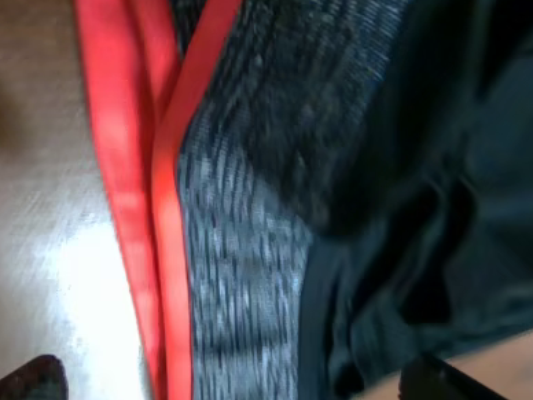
Compared with the fingertips, the dark cloth at column 502, row 197 sits off to the side by twelve centimetres right.
